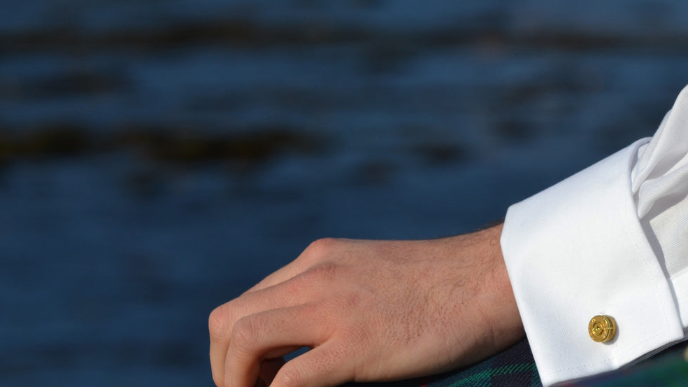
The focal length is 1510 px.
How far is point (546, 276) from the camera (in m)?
0.676
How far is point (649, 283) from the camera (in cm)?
66.2
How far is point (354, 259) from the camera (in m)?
0.685
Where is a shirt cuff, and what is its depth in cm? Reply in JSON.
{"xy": [589, 272], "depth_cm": 66.9}
